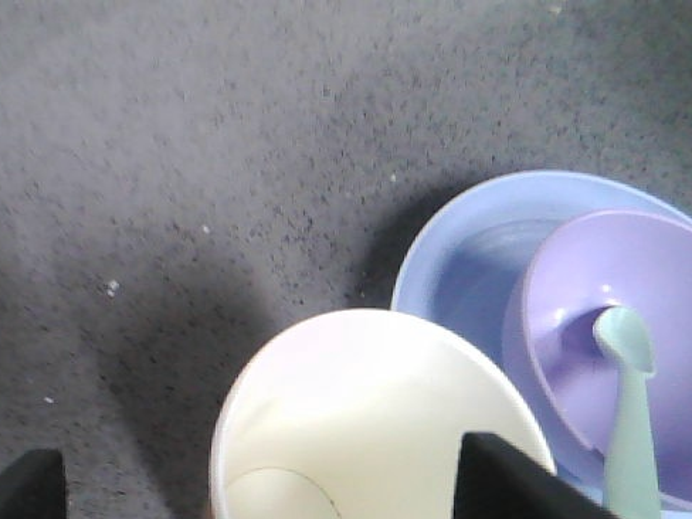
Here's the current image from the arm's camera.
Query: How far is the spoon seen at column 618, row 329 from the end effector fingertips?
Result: 11 inches.
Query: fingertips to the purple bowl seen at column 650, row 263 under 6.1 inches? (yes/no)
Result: No.
